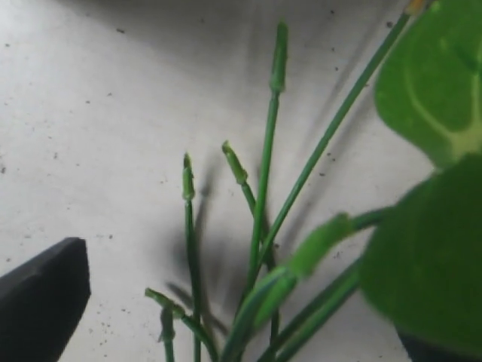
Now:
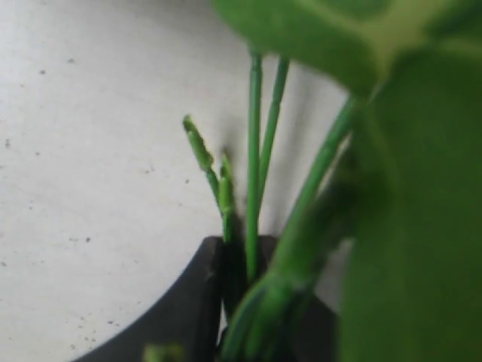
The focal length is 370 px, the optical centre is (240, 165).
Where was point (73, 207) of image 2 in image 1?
[101, 208]
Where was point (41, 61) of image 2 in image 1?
[87, 94]
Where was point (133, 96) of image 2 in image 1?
[154, 123]
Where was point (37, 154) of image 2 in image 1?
[77, 165]
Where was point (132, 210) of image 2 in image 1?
[148, 213]
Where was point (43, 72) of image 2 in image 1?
[88, 102]
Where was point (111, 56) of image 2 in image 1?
[139, 93]
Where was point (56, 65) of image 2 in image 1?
[98, 98]
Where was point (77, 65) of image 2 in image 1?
[114, 98]
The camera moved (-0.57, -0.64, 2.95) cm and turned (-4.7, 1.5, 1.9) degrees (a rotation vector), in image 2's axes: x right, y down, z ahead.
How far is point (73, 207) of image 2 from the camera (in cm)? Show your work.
Match in image 1: (101, 208)
Lens distortion: small
With the camera's turn undone = (101, 208) rotated by (4.7, -1.5, -1.9) degrees = (92, 182)
Parallax in y = 182 - 207 = -25 px
Pixels from centre = 182 - 165 = 17 px
Depth = (focal length * move down - pixels from centre * move ahead) / parallax = (370 * (-0.64) - 17 * 2.95) / (-25) = (-236.8 - 50.15) / (-25) = -286.95 / (-25) = 11.5 cm
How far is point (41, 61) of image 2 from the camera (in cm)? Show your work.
Match in image 1: (87, 94)
Lens distortion: small
With the camera's turn undone = (87, 94) rotated by (4.7, -1.5, -1.9) degrees = (70, 66)
Parallax in x = 70 - 41 = 29 px
Pixels from centre = 70 - 240 = -170 px
Depth = (focal length * move right - pixels from centre * move ahead) / parallax = (370 * (-0.57) - (-170) * 2.95) / 29 = (-210.9 - (-501.5)) / 29 = 290.6 / 29 = 10.0 cm
